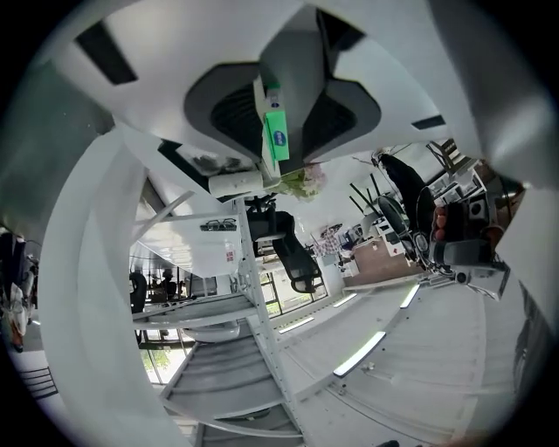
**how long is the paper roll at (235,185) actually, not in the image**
In the real world, the longest dimension of the paper roll at (235,185) is about 0.085 m.

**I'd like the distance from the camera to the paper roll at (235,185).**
From the lens, the paper roll at (235,185) is about 0.195 m away.

